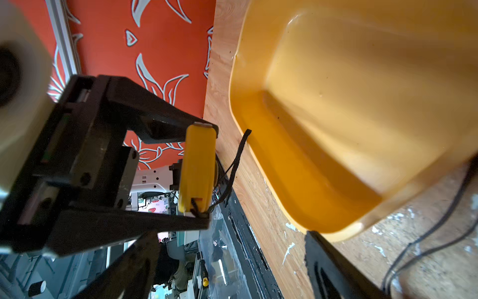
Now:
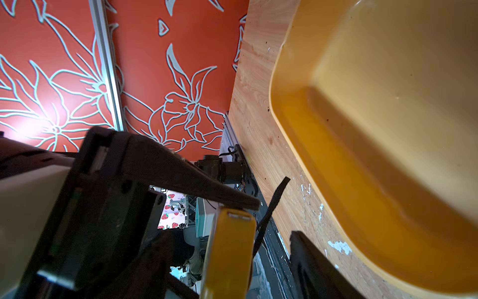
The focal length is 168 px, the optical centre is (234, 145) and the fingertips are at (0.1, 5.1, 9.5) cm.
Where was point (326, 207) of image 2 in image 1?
[274, 194]
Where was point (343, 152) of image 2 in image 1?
[290, 143]
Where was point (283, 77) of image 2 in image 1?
[240, 82]
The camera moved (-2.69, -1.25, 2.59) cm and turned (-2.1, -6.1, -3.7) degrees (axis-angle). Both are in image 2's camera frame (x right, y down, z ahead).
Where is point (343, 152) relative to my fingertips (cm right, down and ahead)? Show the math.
In image 1: (290, 143)
Lens distortion: small
Without the rotation = (290, 143) rotated by (2.1, 6.1, 3.7) degrees = (311, 141)
Shift in x = 311 - 343 = -32 px
Pixels from centre = 311 - 234 = 77 px
Depth = (focal length * move right - pixels from centre * move ahead) / shift = (168 * (-2.69) - 77 * 2.59) / (-32) = (-451.92 - 199.43) / (-32) = -651.35 / (-32) = 20.4 cm
Right of the camera ~ 13.4 cm
Down from the camera ~ 0.7 cm
From the fingertips = (right, down, depth) - fingertips = (13.4, 0.7, 20.4) - (0.1, 5.1, 9.5) = (13.3, -4.4, 10.9) cm
If I closed now, would that point be between the fingertips? no
